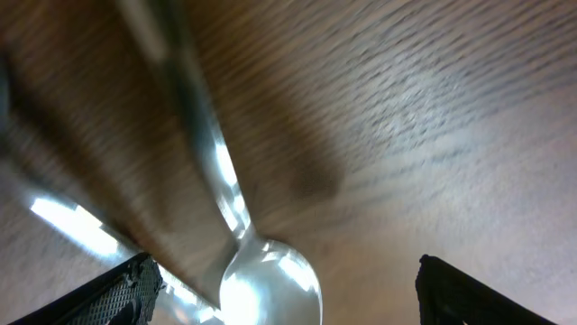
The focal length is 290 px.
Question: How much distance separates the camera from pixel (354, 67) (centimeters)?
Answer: Close to 8.0 centimeters.

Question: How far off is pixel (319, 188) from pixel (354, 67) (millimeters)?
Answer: Roughly 42 millimeters in a straight line.

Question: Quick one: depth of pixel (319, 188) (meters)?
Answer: Pixel (319, 188) sits about 0.101 meters away.

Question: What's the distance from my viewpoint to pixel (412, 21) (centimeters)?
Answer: Depth: 7.6 centimeters.

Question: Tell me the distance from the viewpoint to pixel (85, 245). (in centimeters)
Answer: Pixel (85, 245) sits about 9.4 centimeters away.

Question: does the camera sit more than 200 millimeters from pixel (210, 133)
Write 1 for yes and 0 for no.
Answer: 0

